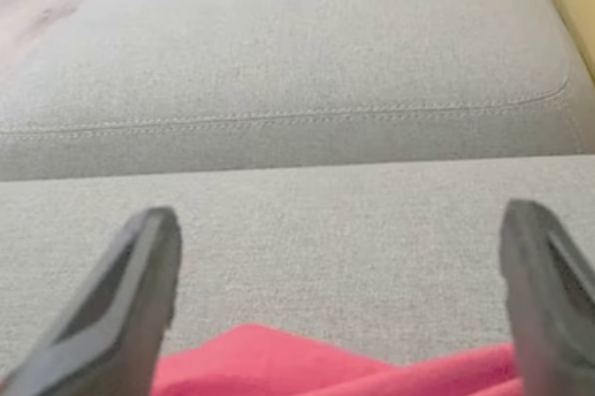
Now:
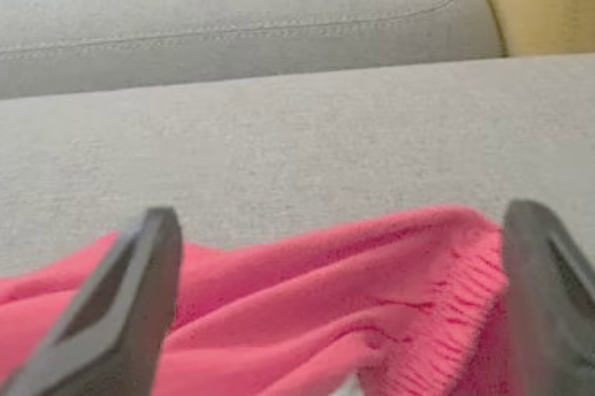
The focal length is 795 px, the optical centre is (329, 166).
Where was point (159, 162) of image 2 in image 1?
[279, 251]
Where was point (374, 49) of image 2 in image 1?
[482, 136]
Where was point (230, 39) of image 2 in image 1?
[339, 121]
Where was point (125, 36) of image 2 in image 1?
[237, 115]
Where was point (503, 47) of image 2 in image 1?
out of view
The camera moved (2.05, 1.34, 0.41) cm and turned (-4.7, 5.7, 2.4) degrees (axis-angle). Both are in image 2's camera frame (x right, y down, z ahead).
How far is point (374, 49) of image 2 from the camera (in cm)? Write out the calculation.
Same point in image 1: (482, 136)
Lens distortion: small
Without the rotation = (482, 136) rotated by (4.7, -5.7, -2.4) degrees = (399, 66)
Shift in x = 399 - 374 = 25 px
Pixels from centre = 399 - 329 = 70 px
Depth = (focal length * move right - pixels from centre * move ahead) / shift = (795 * 2.05 - 70 * 0.41) / 25 = (1629.75 - 28.7) / 25 = 1601.05 / 25 = 64.0 cm
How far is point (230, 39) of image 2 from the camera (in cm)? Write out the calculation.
Same point in image 1: (339, 121)
Lens distortion: small
Without the rotation = (339, 121) rotated by (4.7, -5.7, -2.4) degrees = (256, 56)
Shift in x = 256 - 230 = 26 px
Pixels from centre = 256 - 329 = -73 px
Depth = (focal length * move right - pixels from centre * move ahead) / shift = (795 * 2.05 - (-73) * 0.41) / 26 = (1629.75 - (-29.93)) / 26 = 1659.68 / 26 = 63.8 cm
